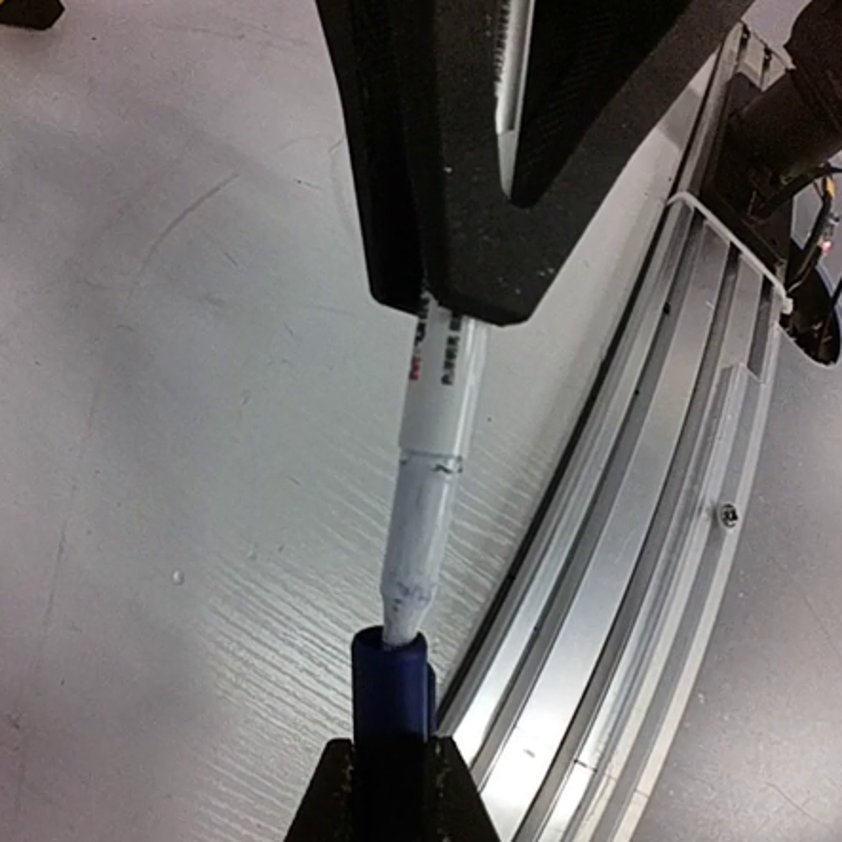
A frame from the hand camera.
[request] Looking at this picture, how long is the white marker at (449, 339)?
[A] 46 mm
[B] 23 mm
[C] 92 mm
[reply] A
